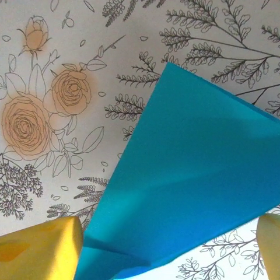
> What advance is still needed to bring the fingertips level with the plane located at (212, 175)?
1.8 centimetres forward.
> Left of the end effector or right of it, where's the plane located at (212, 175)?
Right!
